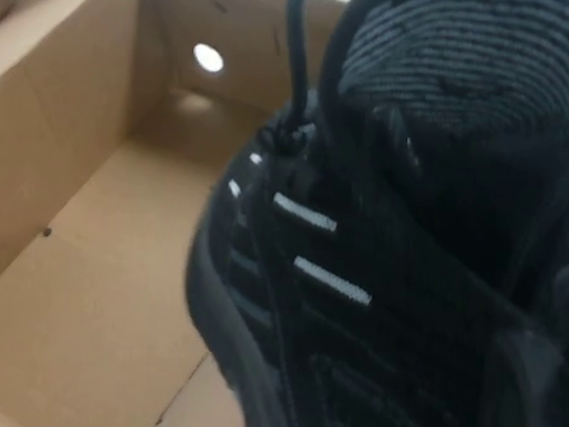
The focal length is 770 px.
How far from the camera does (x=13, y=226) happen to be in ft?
1.664

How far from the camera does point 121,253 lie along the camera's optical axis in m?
0.521

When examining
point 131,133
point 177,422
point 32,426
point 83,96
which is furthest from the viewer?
point 131,133

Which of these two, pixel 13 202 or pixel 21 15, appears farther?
pixel 21 15

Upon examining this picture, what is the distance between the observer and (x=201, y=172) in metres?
0.559

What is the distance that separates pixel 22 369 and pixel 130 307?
0.244ft

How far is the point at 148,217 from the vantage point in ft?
1.766

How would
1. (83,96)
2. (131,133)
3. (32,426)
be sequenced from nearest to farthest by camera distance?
(32,426) → (83,96) → (131,133)

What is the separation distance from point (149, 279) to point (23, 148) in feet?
0.378

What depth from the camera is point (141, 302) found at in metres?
0.496

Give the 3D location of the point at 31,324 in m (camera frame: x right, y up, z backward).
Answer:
(-0.162, -0.071, -0.491)

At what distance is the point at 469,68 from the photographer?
19.8cm

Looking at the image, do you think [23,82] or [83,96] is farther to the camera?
[83,96]

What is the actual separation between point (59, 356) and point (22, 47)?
7.51 inches

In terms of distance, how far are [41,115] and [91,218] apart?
85mm

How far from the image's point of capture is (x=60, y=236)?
0.533 meters

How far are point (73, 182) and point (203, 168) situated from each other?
92mm

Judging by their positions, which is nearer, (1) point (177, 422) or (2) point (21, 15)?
(1) point (177, 422)

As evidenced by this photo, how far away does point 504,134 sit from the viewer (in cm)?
20.3

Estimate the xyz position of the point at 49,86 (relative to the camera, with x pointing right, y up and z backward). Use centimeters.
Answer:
(-14.8, 8.0, -48.6)

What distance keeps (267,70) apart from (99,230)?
0.533 ft

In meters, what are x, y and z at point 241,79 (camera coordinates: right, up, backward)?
(-0.032, 0.099, -0.572)

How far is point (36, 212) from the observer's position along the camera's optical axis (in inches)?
20.60
